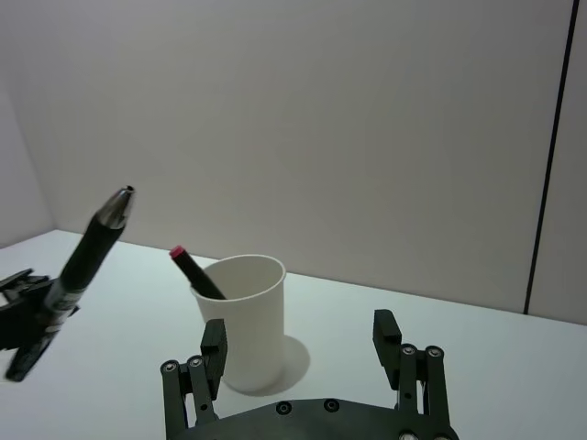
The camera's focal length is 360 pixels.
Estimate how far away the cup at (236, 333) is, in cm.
35.2
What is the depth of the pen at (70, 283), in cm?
13.3
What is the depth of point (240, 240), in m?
0.60
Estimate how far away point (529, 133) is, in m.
0.36
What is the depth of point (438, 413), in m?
0.12
